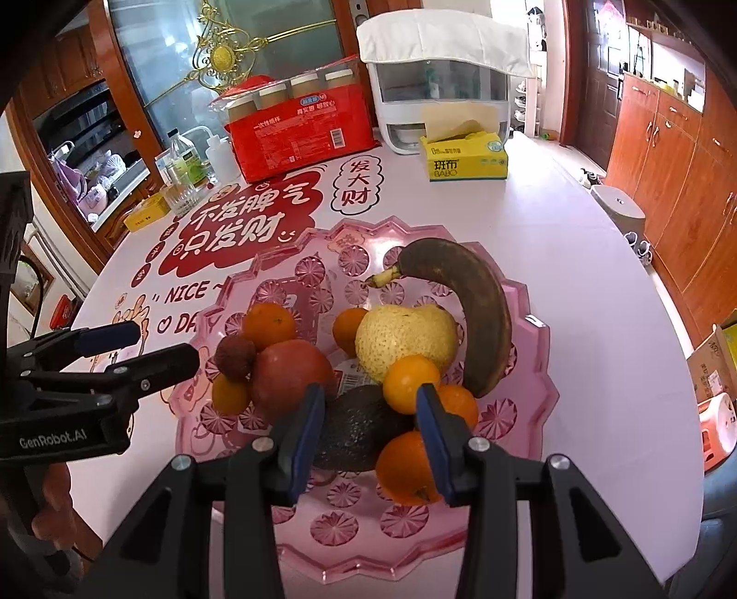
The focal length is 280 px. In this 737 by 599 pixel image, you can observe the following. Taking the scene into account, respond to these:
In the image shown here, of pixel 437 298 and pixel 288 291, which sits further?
pixel 288 291

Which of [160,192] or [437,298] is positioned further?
[160,192]

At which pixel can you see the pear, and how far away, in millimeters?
(406, 337), 167 millimeters

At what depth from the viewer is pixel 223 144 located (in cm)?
51.6

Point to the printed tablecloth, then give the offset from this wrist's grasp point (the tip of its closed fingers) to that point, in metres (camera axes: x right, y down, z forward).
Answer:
(552, 258), offset (0.217, -0.106, 0.149)

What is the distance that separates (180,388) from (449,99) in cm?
54.8

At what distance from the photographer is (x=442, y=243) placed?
20.2 centimetres

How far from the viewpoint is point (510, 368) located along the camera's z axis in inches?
6.65

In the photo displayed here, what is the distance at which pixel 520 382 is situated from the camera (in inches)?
6.19

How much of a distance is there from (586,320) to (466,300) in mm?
166

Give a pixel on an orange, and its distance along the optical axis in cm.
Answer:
(406, 466), 12.9 cm

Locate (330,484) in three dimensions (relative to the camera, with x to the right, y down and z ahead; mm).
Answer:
(-28, 117, 172)

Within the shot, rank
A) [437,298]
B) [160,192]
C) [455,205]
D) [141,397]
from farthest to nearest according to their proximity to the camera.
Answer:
[160,192], [455,205], [437,298], [141,397]

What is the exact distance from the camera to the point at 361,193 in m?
0.414

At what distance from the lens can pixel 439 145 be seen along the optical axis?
1.227 ft

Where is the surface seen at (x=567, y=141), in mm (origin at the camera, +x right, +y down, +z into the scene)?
(2123, -1885, 1999)

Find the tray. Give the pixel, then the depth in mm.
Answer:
[350,553], 112 mm

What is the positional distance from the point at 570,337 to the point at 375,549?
24.3 cm

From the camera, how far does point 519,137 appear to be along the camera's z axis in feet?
1.626

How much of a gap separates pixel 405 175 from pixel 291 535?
0.490 metres

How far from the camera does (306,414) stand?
0.318 feet
